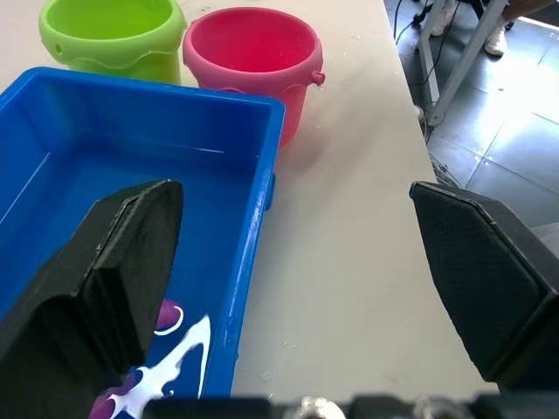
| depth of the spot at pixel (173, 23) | 29 centimeters |
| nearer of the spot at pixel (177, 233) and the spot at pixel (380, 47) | the spot at pixel (177, 233) |
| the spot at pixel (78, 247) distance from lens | 6 centimeters |
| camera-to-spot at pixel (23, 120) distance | 25 centimeters |
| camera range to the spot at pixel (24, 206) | 26 centimeters |
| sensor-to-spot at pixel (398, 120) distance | 39 centimeters |
